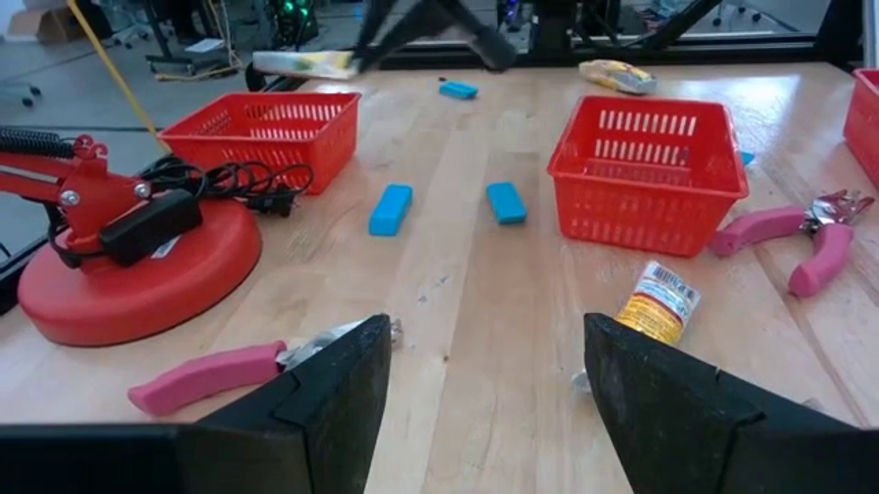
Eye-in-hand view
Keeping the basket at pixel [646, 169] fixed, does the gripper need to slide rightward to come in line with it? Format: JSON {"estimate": true}
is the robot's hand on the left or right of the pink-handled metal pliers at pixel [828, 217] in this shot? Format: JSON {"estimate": "left"}
